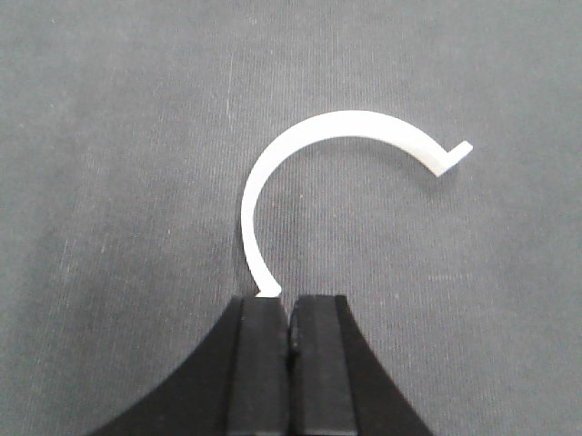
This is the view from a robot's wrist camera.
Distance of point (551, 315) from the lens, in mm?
303 millimetres, roughly.
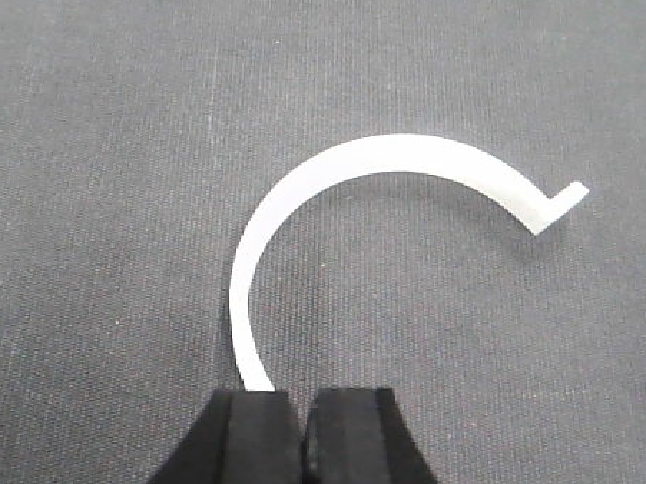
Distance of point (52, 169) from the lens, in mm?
339 millimetres, roughly.
